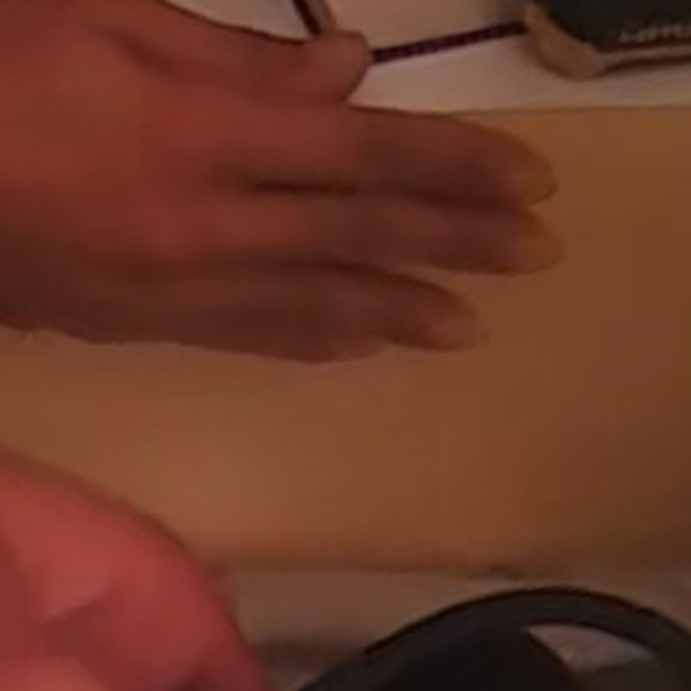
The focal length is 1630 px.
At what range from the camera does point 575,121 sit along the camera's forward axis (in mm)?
433

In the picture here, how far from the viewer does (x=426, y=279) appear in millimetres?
456

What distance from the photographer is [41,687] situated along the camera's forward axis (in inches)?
7.37

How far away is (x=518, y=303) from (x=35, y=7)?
0.519ft

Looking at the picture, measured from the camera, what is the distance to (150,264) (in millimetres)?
416

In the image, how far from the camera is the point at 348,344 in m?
0.475

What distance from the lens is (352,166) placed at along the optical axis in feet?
1.388

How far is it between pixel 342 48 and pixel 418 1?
0.052 meters

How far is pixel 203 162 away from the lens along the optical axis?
40.7 cm

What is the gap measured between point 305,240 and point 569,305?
0.088 m

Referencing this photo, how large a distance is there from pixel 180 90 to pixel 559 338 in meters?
0.141

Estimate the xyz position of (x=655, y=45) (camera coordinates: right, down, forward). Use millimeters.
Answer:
(82, -79, 431)

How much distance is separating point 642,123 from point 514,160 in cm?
3.7

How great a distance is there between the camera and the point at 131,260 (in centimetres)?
41.4

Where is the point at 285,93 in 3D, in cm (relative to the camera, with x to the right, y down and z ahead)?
(-1.5, -6.4, 41.9)

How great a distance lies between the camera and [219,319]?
0.449 metres

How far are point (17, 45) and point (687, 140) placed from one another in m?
0.176

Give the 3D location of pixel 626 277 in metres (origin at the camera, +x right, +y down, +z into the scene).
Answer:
(0.081, -0.020, 0.468)
